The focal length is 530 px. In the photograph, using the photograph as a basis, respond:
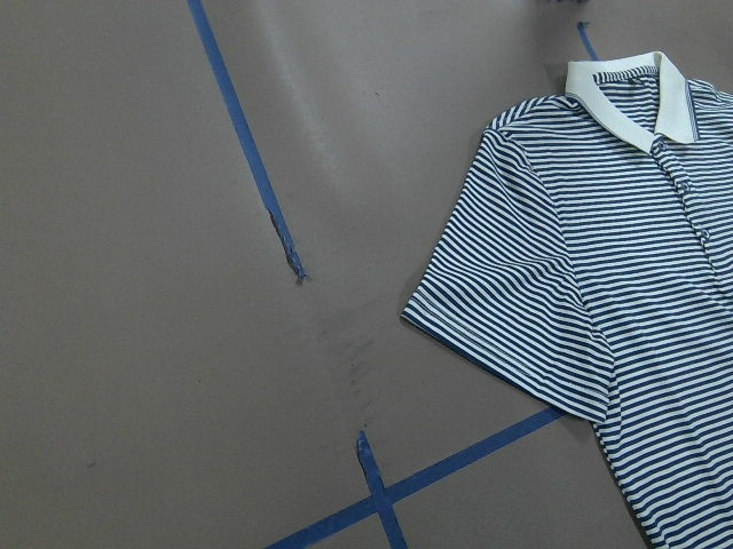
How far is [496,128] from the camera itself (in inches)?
18.34

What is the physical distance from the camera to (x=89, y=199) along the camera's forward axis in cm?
32.8

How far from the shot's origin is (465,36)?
50.5cm

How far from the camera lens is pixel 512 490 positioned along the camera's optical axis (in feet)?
1.163

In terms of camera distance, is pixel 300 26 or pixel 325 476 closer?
pixel 325 476

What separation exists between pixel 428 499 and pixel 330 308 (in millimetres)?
136

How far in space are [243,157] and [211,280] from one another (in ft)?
0.315

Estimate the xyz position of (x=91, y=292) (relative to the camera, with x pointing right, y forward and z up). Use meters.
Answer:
(-0.160, 0.309, -0.009)

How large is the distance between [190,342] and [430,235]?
0.630ft

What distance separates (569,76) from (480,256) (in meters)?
0.233

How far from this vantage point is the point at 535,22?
0.551 meters

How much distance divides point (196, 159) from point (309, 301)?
124 millimetres

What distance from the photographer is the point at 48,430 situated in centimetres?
27.7

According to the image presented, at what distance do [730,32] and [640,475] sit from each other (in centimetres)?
61.6

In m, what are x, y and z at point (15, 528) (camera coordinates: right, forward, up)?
(-0.172, 0.258, -0.123)

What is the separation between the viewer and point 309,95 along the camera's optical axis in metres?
0.415

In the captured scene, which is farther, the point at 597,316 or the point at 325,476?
the point at 597,316

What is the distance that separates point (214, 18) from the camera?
40.9 centimetres

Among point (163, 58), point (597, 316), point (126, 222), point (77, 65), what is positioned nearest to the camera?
point (126, 222)

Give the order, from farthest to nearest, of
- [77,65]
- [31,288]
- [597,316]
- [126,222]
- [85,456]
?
[597,316] → [77,65] → [126,222] → [31,288] → [85,456]

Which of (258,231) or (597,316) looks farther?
(597,316)

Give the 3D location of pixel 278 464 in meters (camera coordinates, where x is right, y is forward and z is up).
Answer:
(-0.051, 0.310, -0.109)

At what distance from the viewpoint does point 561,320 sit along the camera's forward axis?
0.413 meters
